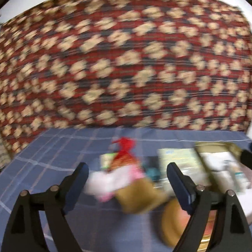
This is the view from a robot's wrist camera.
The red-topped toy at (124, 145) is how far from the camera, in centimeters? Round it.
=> 27 centimeters
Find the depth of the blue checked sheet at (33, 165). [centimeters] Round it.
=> 27 centimeters
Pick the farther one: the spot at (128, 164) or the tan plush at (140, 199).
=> the spot at (128, 164)
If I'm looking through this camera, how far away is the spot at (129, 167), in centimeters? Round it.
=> 21 centimeters
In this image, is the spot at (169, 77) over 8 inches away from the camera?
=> yes
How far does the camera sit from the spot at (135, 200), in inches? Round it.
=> 6 inches
